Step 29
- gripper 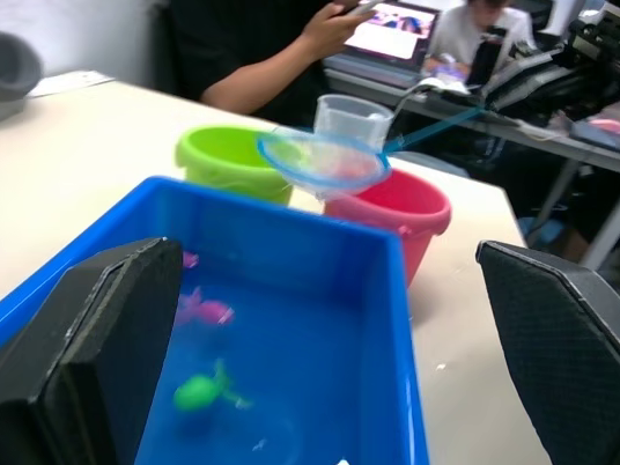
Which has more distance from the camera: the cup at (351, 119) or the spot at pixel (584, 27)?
cup at (351, 119)
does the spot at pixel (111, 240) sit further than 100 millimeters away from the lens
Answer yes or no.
Yes
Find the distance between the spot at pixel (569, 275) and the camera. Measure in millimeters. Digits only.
70
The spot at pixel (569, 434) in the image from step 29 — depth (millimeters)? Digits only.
66
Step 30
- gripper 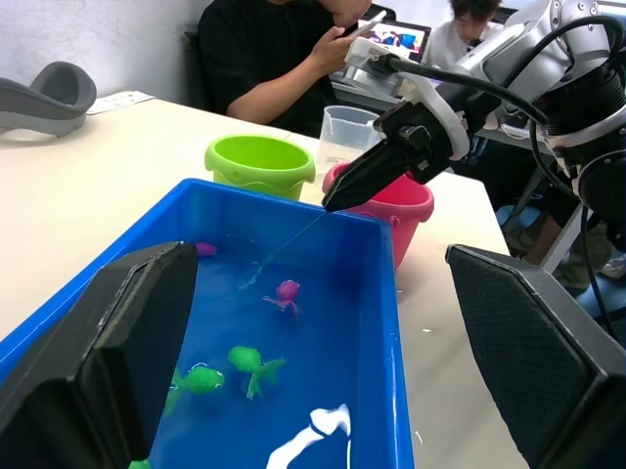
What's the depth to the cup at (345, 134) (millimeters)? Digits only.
574
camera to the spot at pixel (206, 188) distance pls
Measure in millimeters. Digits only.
361
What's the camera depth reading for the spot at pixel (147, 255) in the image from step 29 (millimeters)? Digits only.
79
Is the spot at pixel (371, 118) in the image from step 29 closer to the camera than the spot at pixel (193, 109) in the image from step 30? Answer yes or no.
Yes
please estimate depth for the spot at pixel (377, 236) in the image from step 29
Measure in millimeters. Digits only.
342
